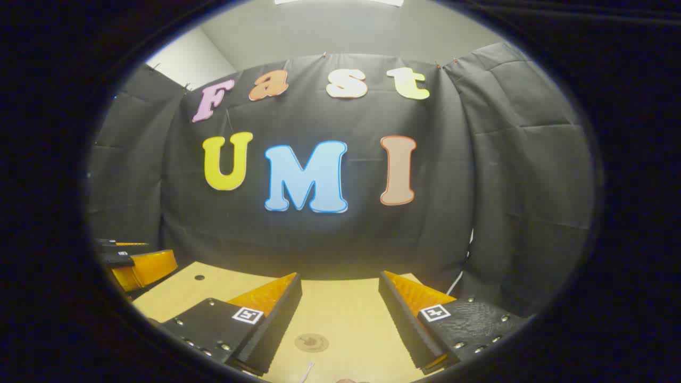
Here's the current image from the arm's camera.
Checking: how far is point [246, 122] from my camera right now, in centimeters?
61.0 centimeters

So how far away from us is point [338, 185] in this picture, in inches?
24.7 inches

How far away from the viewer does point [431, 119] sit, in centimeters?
65.1 centimeters

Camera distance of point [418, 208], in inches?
26.4 inches

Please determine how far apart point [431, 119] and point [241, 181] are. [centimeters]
90.8 centimeters

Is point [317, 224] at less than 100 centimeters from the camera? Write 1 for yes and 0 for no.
1

